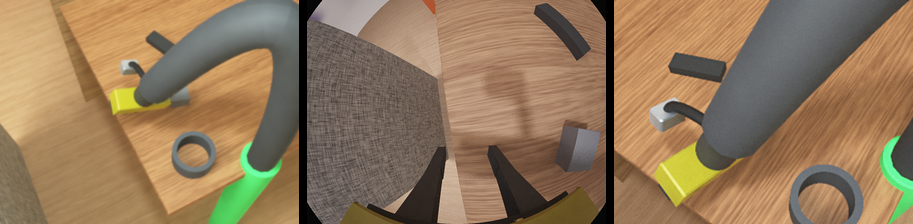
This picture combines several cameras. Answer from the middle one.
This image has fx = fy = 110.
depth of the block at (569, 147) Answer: 63mm
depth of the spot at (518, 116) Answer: 105mm
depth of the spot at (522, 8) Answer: 96mm
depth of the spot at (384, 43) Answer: 1320mm
